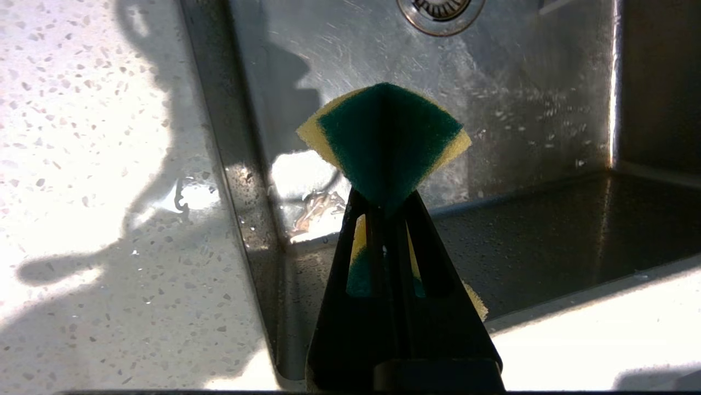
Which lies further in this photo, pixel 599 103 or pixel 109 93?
pixel 599 103

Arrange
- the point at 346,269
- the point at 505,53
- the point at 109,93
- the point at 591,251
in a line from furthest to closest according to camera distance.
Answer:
the point at 505,53
the point at 591,251
the point at 109,93
the point at 346,269

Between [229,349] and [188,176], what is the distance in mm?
97

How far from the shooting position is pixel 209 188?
178 millimetres

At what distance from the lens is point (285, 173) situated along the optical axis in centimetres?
40.1

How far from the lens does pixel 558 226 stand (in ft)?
1.252

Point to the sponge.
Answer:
(386, 139)

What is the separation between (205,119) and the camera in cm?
17.4

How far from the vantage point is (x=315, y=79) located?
0.396m

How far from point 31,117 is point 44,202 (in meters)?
0.038

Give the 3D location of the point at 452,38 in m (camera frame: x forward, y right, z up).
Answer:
(0.427, 0.120, 0.195)

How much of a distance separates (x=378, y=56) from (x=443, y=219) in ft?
0.683

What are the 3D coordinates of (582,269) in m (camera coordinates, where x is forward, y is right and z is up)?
(0.304, 0.198, -0.059)

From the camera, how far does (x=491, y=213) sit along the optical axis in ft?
1.431

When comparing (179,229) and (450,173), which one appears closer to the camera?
(179,229)

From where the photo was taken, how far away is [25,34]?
5.82 inches

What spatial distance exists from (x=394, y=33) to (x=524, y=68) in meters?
0.179

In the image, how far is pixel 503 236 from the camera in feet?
1.240
